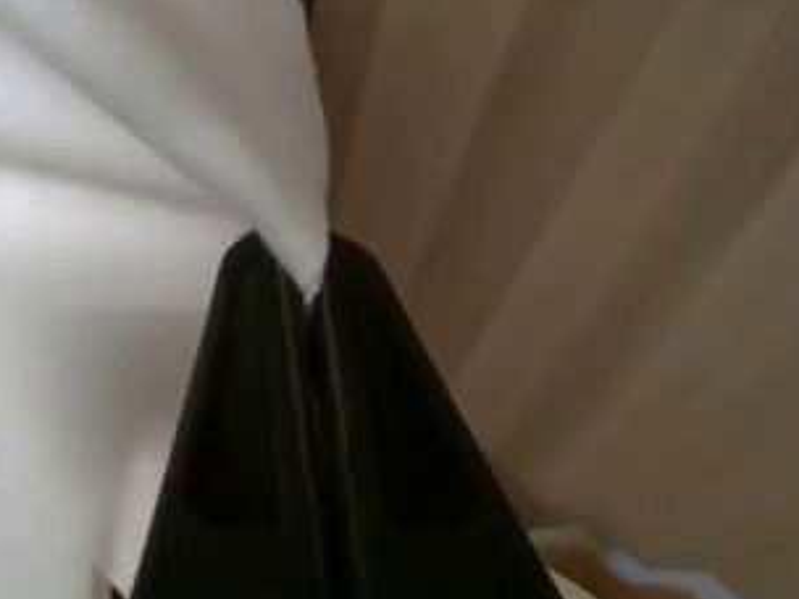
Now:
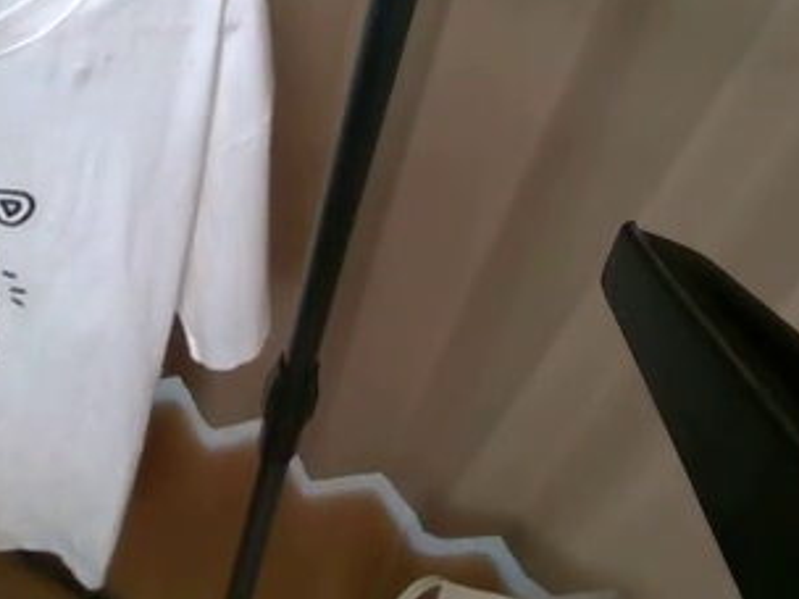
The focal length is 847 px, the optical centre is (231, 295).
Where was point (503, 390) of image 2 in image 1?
[468, 329]
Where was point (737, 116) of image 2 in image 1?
[694, 35]
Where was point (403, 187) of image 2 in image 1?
[357, 126]
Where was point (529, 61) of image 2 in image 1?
out of view
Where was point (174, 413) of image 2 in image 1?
hidden
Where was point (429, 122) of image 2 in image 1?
[380, 55]
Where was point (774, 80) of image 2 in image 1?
out of view
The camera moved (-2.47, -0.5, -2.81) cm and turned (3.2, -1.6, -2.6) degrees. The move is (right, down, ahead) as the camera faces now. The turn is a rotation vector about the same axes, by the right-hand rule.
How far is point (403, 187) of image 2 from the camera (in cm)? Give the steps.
Match in image 1: (357, 126)
Lens distortion: small
Without the rotation = (357, 126) rotated by (-3.2, 1.6, 2.6) degrees = (386, 180)
Parallax in x = 386 − 403 = -17 px
Pixels from centre = 386 − 231 = 155 px
Depth = (focal length × move right − pixels from centre × move ahead) / parallax = (847 × (-2.47) − 155 × (-2.81)) / (-17) = (-2092.09 − (-435.55)) / (-17) = -1656.54 / (-17) = 97.4 cm
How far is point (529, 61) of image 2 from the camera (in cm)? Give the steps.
Match in image 1: out of view, so can't triangulate
Depth by eye ≈ 80.6 cm
